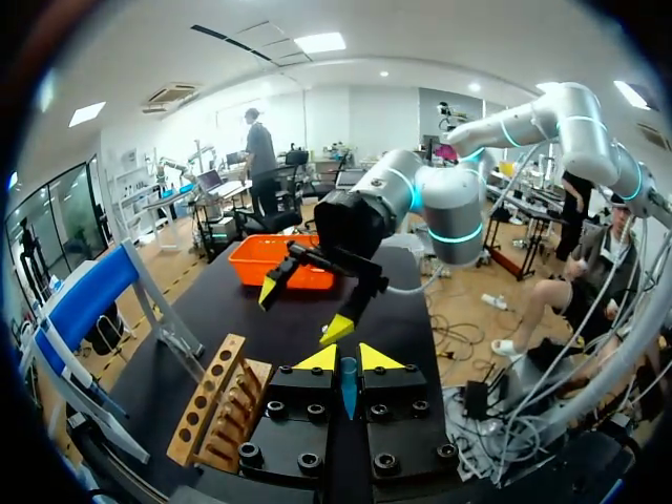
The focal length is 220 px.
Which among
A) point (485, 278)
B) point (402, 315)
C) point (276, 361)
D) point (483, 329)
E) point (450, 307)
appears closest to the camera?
point (276, 361)

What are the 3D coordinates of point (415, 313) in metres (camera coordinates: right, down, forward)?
(0.156, 0.116, 0.491)

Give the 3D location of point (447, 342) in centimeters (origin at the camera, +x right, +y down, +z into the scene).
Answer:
(65.3, 51.8, 128.6)

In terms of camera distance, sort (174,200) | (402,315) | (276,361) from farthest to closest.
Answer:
(174,200)
(402,315)
(276,361)

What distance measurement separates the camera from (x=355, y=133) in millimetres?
4461

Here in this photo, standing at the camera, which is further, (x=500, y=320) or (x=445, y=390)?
(x=500, y=320)

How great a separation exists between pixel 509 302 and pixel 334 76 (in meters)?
4.634

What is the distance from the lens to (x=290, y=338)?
17.05 inches

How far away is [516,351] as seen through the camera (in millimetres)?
1069

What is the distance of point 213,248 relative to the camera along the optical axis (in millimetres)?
2204

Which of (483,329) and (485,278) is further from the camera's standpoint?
(485,278)

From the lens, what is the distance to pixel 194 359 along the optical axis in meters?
0.209

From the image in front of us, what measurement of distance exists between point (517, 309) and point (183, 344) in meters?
2.080

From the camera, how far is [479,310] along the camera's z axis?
1505mm

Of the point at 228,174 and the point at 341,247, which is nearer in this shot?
the point at 341,247

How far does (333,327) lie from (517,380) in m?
1.005

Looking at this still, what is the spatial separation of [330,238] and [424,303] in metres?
0.341

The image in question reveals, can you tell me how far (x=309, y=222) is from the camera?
297.8cm

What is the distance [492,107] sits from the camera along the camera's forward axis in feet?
11.902

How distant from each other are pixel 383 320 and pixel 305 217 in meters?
2.894

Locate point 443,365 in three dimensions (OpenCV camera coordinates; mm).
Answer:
(570, 609, 1138)

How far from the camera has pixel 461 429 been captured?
2.315 ft

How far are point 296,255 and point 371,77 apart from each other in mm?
4819
